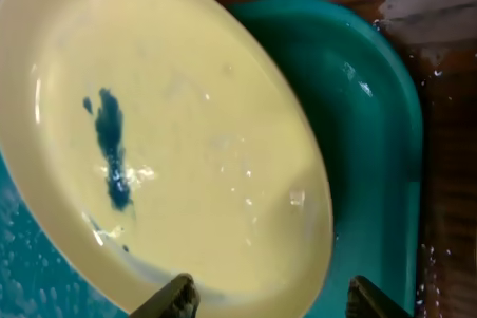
What's the distance from the claw tips to the plate near (160,151) in cm? Roughly is fine.

9

What's the lateral misalignment of the wet turquoise tray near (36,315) relative to the jaws in cm? Roughly is fine.

left: 21

How far does the hand have to reach forward to get level with the wet turquoise tray in cm? Roughly is fine.

15

